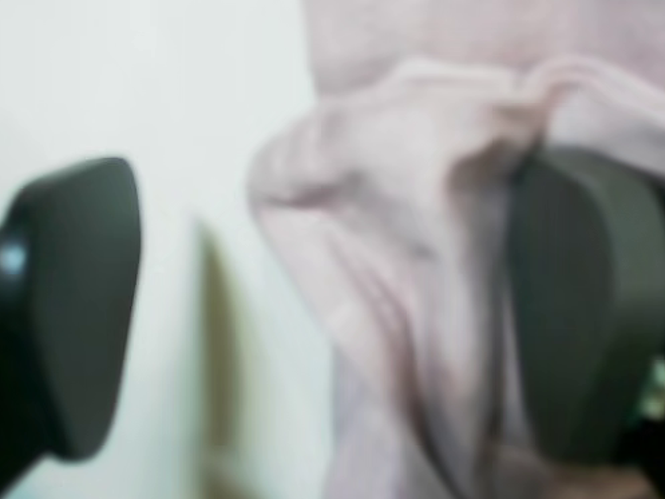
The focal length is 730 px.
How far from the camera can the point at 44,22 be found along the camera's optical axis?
126 millimetres

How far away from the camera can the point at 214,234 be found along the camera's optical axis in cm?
12.9

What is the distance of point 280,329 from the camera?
130mm

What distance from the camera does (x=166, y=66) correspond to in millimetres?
121

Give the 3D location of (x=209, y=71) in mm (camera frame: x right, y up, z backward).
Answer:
(-20, 29, -118)

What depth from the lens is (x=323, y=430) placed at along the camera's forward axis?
5.25 inches

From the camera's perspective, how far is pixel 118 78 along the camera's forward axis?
0.125 m

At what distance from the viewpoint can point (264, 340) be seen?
0.433 feet

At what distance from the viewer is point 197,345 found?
137 mm

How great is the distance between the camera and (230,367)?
0.446ft
